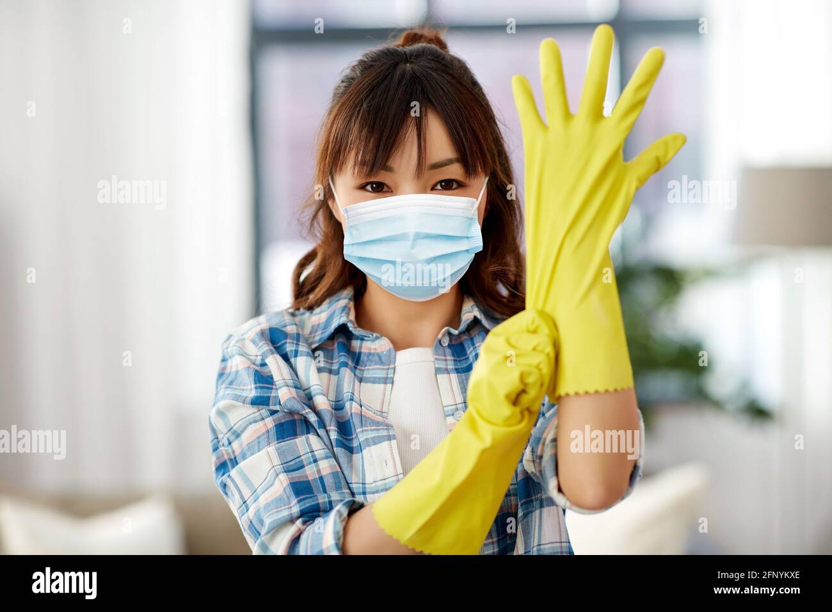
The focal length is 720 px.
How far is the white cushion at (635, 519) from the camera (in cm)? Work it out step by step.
Edges: (566, 514), (697, 514)
True size ≈ 32.6 cm
Size in pixels = 697 - 566 = 131 px
Distance = focal length * true size / size in pixels = 720 * 32.6 / 131 = 179.2 cm
